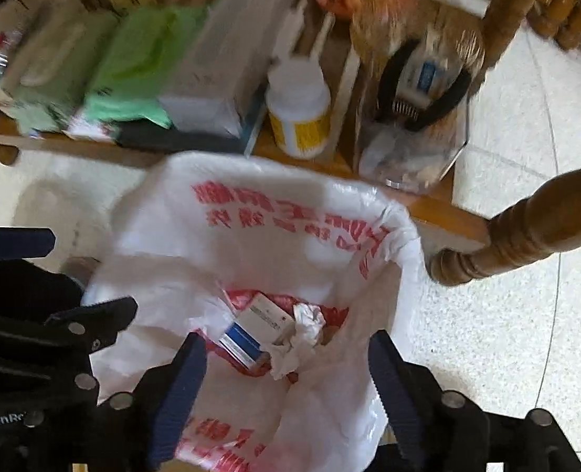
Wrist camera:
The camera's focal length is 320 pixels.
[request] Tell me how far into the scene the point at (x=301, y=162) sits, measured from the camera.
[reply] Approximately 28.8 cm.
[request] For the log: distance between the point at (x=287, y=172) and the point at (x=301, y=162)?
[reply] My estimate is 6.2 cm.
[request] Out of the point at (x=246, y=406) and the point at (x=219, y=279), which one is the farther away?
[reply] The point at (x=219, y=279) lies farther out.
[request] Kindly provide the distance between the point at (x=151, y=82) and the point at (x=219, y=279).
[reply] Close to 23.7 cm.
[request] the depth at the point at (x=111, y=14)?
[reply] Approximately 29.8 cm.
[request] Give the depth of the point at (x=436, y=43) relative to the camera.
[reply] Approximately 30.8 cm.
